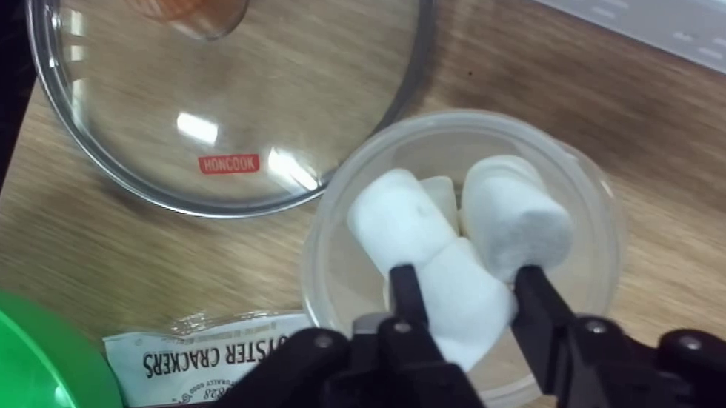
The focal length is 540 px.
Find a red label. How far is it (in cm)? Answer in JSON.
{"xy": [232, 164], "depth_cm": 21.5}
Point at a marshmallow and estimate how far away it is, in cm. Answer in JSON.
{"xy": [470, 301], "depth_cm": 15.2}
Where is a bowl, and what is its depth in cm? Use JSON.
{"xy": [433, 145], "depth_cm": 18.0}
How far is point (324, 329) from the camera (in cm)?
12.1
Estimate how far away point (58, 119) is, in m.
0.229
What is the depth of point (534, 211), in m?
0.153
